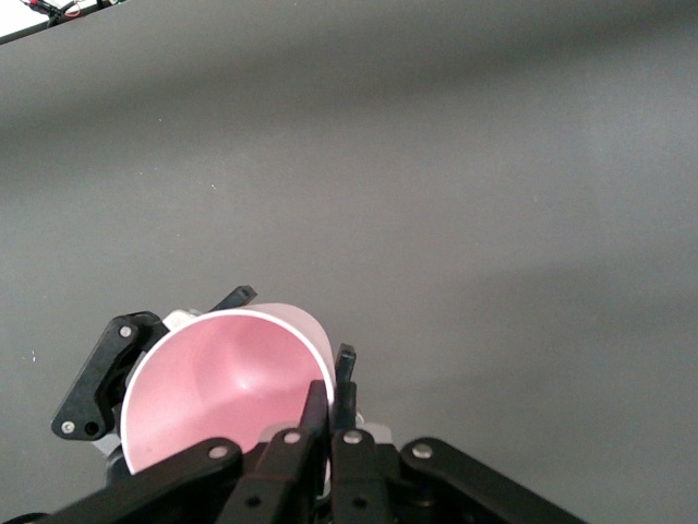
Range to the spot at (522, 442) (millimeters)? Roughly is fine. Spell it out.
Five hundred twenty-nine millimetres

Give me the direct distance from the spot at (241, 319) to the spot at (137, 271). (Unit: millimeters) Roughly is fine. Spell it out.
Four hundred fifty-two millimetres

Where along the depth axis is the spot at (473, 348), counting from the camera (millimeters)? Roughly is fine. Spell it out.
Five hundred twenty-one millimetres

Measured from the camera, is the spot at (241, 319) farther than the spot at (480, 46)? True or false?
False

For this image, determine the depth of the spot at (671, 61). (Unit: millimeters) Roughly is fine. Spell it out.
Four hundred forty-one millimetres

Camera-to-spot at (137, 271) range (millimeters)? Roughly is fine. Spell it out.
Five hundred eighty-three millimetres

